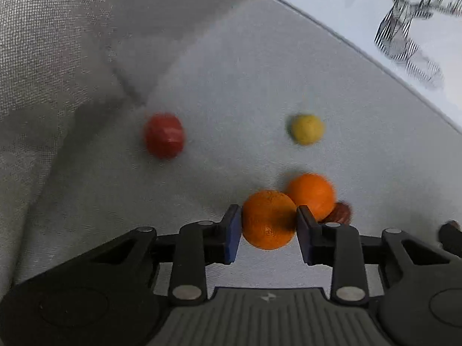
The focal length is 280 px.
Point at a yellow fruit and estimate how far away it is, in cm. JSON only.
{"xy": [308, 128], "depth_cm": 22.5}
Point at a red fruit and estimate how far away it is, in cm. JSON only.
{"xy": [165, 135], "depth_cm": 18.5}
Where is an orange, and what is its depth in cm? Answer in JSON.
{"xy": [267, 218], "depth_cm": 14.3}
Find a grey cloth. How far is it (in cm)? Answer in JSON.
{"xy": [241, 62], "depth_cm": 25.2}
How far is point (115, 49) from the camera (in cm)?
14.7
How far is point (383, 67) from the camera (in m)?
0.315
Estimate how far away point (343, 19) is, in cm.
32.3
